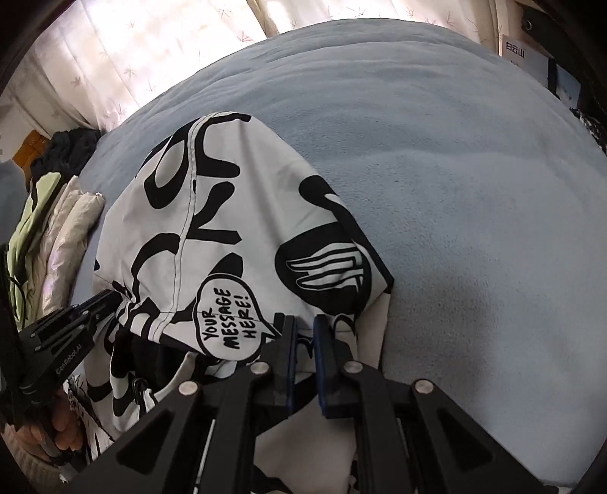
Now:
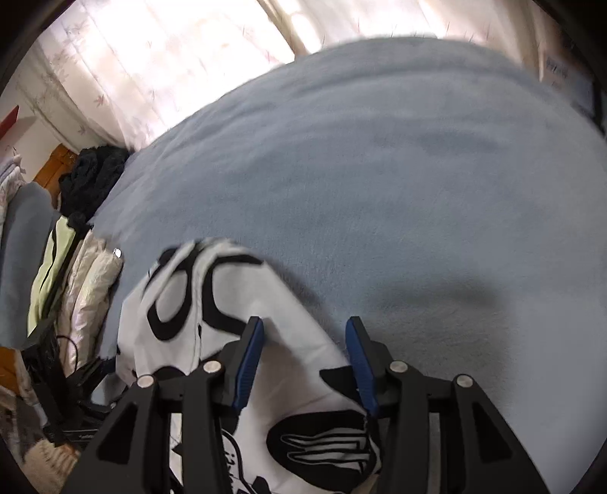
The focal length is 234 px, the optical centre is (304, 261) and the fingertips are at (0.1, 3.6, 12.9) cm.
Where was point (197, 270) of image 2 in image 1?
[191, 131]
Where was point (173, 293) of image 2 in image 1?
[172, 157]
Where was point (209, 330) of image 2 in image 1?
[203, 181]
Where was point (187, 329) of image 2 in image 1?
[183, 189]
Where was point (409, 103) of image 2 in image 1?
[372, 55]
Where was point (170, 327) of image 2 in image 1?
[167, 192]
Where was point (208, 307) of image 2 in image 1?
[201, 160]
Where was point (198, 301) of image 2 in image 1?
[192, 157]
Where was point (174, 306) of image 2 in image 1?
[172, 169]
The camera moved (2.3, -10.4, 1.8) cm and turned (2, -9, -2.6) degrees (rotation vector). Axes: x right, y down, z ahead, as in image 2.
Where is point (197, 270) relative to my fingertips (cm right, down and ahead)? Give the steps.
Same point in image 1: (191, 131)
Lens distortion: too large to triangulate
Estimated depth ≈ 15.7 cm
Right of the camera ≈ -7.8 cm
Down from the camera ≈ 0.7 cm
From the fingertips = (right, down, depth) − fingertips = (-7.8, 0.7, 15.7) − (0.1, 3.6, 12.9) = (-7.9, -2.9, 2.8) cm
Would the fingertips close on that exact spot? no
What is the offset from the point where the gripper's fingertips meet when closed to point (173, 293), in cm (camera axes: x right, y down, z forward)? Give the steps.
Same point in image 1: (172, 157)
Lens distortion: too large to triangulate
Estimated depth ≈ 15.6 cm
Right of the camera ≈ -9.9 cm
Down from the camera ≈ 2.5 cm
From the fingertips = (right, down, depth) − fingertips = (-9.9, 2.5, 15.6) − (0.1, 3.6, 12.9) = (-10.0, -1.1, 2.7) cm
Would the fingertips close on that exact spot? no
